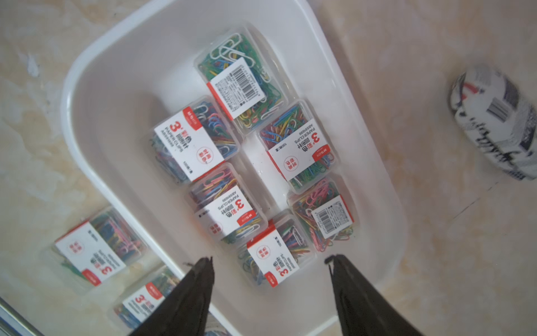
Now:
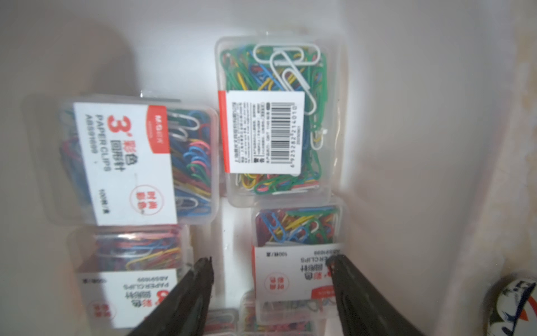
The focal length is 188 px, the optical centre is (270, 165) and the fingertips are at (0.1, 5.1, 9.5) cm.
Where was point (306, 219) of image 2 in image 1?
[287, 122]
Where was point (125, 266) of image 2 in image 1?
[214, 198]
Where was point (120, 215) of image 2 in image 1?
[197, 170]
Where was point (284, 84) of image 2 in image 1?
[232, 60]
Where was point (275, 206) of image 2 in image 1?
[266, 124]
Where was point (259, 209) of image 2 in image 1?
[259, 131]
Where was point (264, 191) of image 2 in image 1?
[257, 121]
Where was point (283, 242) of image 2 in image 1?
[281, 140]
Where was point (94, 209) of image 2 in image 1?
[185, 173]
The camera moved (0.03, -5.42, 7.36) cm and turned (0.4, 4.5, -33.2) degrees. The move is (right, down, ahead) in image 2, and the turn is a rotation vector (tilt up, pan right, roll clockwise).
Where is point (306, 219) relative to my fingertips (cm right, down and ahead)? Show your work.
In image 1: (287, 122)
Lens distortion: small, but non-square pixels can throw off triangulation
Depth by eye ≈ 10.0 cm
Right of the camera ≈ 1.9 cm
Down from the camera ≈ 2.7 cm
From the fingertips = (right, down, depth) − fingertips = (1.9, 2.7, 10.0) − (0.1, 5.1, 9.5) = (1.8, -2.4, 0.5) cm
Between the fingers? no
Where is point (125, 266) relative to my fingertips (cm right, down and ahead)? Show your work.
In image 1: (214, 198)
Lens distortion: small
With the camera's turn undone = (214, 198) rotated by (-0.4, -4.5, 33.2) degrees = (189, 159)
Parallax in y = 159 − 266 = -107 px
Pixels from centre = 159 − 165 = -6 px
Depth = (focal length × move down − pixels from centre × move ahead) / parallax = (188 × (-5.42) − (-6) × 7.36) / (-107) = (-1018.96 − (-44.16)) / (-107) = -974.8 / (-107) = 9.1 cm
Right of the camera ≈ -7.0 cm
Down from the camera ≈ 4.6 cm
From the fingertips = (right, down, depth) − fingertips = (-7.0, 4.6, 9.1) − (0.1, 5.1, 9.5) = (-7.1, -0.5, -0.4) cm
Between the fingers? no
